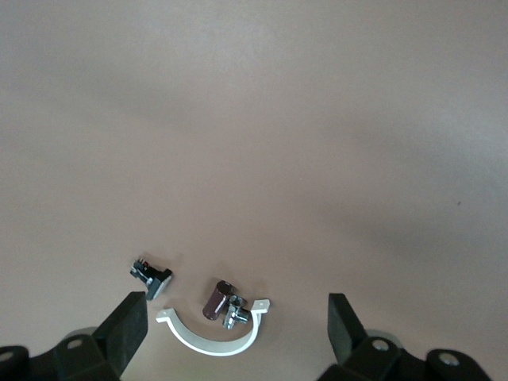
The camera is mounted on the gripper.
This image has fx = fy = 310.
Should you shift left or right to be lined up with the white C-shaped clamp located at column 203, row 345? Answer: left
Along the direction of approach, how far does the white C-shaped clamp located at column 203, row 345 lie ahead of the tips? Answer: 35.6 cm
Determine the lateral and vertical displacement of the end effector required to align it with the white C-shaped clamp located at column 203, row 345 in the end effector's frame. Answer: left 8.4 cm, down 23.8 cm
